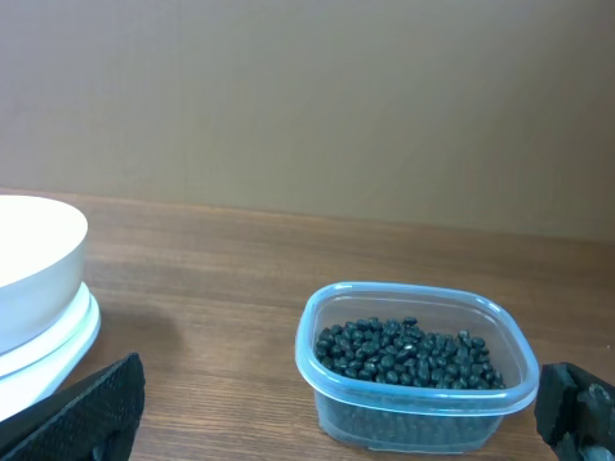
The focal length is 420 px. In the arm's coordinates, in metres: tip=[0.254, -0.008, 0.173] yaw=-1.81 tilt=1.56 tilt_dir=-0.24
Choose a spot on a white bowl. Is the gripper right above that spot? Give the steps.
White bowl: pixel (12, 236)
Spot straight below the gripper: below the picture
Offset right in the picture ≈ -0.281 m
Offset up in the picture ≈ 0.245 m
Picture right, in the arm's axes = (cos(yaw), sin(yaw)) = (cos(-1.81), sin(-1.81)) = (-0.237, -0.972)
Picture up, in the arm's axes = (-sin(yaw), cos(yaw)) = (0.972, -0.237)
Move = offset right × picture right + offset up × picture up = -0.281 × (-0.237, -0.972) + 0.245 × (0.972, -0.237) = (0.305, 0.215) m
Target = tip + move = (0.254, -0.008) + (0.305, 0.215) = (0.559, 0.207) m
Distance to move = √(0.305² + 0.215²) = 0.373 m
Lined up (within 0.02 m)? 0.373 ≥ 0.02, so no
